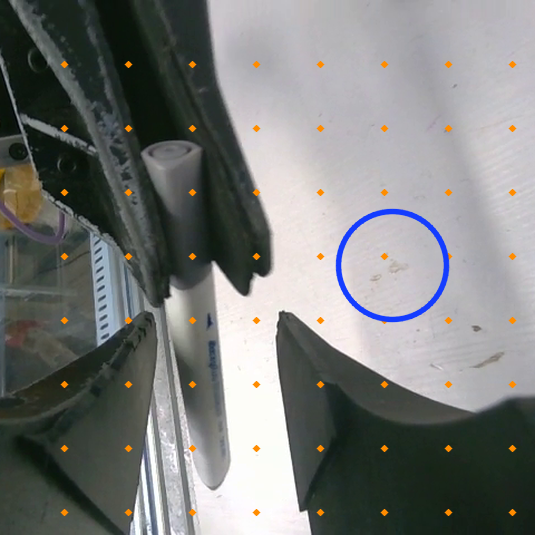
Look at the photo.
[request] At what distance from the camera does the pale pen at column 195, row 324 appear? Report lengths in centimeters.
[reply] Around 10.5cm
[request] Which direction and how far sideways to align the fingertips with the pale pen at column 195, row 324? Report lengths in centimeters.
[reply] 0.5cm to the left
